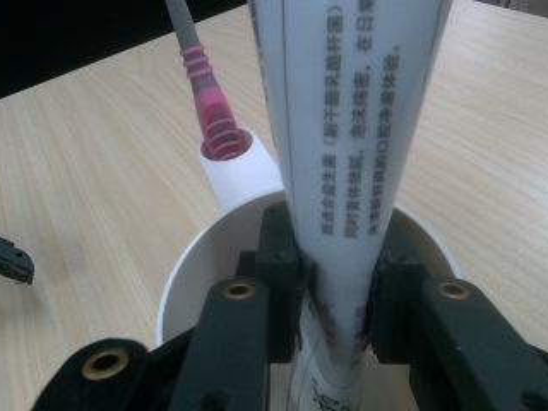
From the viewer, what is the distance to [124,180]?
290 mm

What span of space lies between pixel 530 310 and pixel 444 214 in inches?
2.70

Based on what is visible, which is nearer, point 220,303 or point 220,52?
point 220,303

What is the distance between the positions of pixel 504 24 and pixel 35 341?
478 mm

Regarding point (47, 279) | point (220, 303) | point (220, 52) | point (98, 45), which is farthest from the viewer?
point (98, 45)

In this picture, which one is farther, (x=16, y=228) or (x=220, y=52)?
(x=220, y=52)

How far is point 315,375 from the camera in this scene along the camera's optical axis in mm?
91

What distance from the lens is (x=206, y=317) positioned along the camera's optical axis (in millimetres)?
61

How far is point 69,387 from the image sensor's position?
0.053 m

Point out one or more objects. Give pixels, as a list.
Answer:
- white cup [184, 274]
- upright toothpaste tube [346, 129]

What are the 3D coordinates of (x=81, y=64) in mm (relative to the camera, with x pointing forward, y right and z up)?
(508, -258, 190)

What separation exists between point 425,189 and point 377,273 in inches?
7.24

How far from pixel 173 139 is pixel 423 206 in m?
0.206

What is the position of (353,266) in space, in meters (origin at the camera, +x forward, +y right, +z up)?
(0.071, 0.015, -0.012)

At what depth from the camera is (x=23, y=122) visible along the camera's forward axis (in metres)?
0.376

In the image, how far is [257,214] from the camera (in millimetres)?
99

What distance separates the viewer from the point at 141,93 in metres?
0.379

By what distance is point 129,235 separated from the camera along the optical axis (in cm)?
25.0
